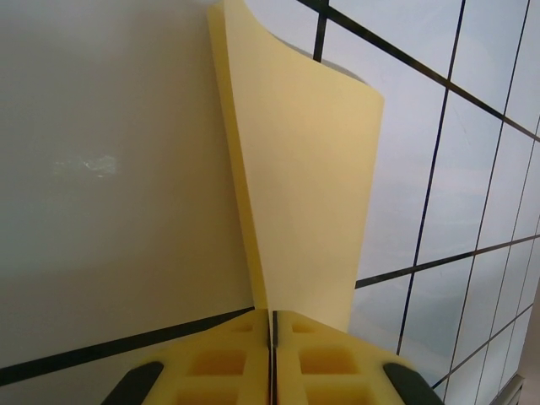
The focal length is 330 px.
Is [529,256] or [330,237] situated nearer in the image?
[330,237]

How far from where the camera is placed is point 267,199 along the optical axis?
0.104m

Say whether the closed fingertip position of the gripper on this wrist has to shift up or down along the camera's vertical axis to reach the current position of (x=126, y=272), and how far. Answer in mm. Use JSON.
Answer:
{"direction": "up", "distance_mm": 18}

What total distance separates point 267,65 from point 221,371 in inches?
3.15

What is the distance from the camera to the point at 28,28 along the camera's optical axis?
61mm

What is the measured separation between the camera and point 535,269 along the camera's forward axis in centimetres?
42.2

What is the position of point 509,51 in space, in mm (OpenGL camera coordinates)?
(161, 102, -220)

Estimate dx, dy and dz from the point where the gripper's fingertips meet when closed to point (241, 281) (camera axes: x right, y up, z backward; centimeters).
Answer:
(-1.0, 1.0, -1.1)

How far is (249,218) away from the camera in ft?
0.332

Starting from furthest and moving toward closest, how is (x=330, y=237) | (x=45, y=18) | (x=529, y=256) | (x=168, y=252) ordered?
(x=529, y=256), (x=330, y=237), (x=168, y=252), (x=45, y=18)

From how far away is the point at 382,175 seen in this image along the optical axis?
147 mm

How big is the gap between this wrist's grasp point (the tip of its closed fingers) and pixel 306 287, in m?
0.034

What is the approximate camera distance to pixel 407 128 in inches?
6.03

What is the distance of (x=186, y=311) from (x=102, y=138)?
0.051 metres

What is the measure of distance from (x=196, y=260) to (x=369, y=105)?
0.290 ft

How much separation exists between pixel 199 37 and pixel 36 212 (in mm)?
54

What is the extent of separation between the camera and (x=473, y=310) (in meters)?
0.276

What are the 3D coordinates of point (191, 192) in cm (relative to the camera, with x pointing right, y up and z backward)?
(-2.0, 0.3, -8.8)

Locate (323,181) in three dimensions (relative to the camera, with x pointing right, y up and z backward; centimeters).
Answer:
(2.0, 0.8, -12.0)

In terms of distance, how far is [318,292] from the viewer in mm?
130

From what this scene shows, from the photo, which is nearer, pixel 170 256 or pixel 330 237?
pixel 170 256

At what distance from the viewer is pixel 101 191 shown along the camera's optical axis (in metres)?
0.074

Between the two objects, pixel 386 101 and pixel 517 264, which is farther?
pixel 517 264

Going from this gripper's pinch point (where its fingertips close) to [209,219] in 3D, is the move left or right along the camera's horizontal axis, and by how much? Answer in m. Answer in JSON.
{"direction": "left", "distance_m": 0.018}

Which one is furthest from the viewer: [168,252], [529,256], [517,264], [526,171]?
[529,256]

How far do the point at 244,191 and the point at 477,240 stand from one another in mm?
225
